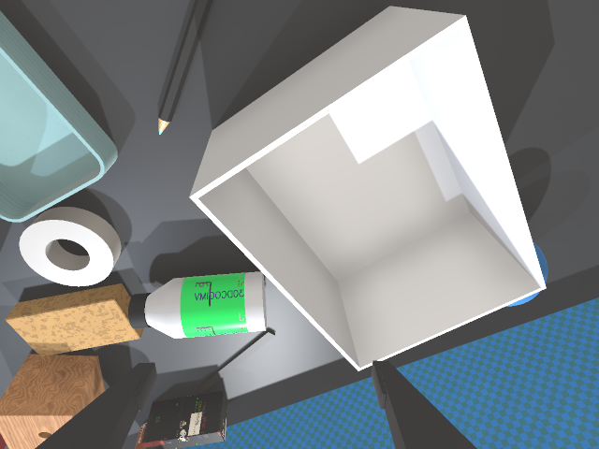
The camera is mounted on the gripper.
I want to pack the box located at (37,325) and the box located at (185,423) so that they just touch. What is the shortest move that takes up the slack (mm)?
136
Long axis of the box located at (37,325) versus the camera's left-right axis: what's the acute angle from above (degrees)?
9
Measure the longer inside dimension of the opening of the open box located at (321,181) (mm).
179
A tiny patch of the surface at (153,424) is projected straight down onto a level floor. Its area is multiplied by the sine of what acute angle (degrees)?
0
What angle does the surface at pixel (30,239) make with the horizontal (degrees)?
0
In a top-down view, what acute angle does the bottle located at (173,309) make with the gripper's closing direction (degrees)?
2
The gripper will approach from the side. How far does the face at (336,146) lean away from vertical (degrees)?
90
